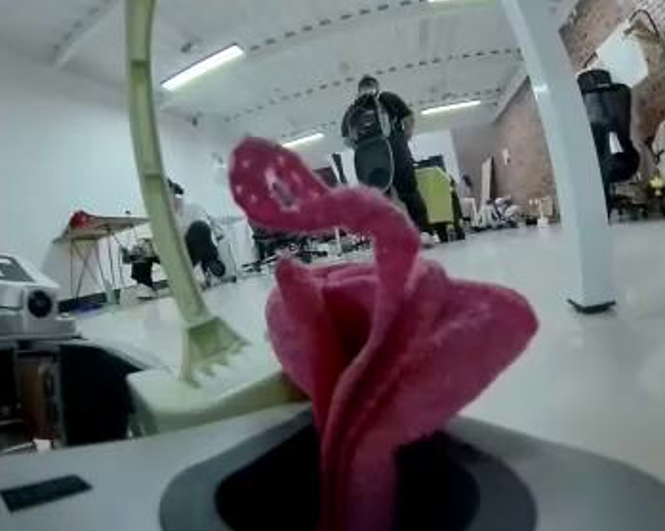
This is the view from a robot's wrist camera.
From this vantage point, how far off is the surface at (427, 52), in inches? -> The surface at (427, 52) appears at a camera distance of 145.4 inches.
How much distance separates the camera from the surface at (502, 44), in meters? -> Along the camera's viewing axis, the surface at (502, 44) is 3.398 meters out.
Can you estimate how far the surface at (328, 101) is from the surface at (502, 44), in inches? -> The 3D distance between the surface at (502, 44) and the surface at (328, 101) comes to 126.7 inches.
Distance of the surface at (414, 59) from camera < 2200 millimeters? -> no
